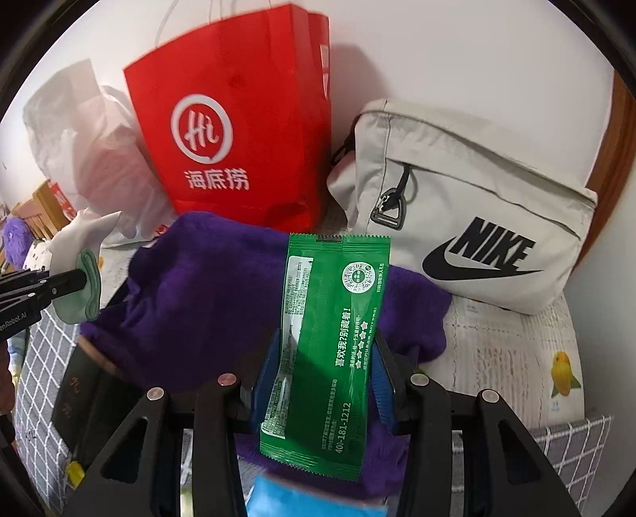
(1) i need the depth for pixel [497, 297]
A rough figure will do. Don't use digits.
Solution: Two hundred twenty-four millimetres
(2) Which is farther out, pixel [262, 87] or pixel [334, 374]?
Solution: Pixel [262, 87]
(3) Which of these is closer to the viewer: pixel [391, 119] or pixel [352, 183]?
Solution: Pixel [391, 119]
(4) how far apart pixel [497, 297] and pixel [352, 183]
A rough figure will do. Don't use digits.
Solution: Two hundred ten millimetres
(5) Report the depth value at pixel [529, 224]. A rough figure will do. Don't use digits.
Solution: One hundred seventy-eight millimetres
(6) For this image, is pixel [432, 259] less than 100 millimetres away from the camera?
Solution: Nope
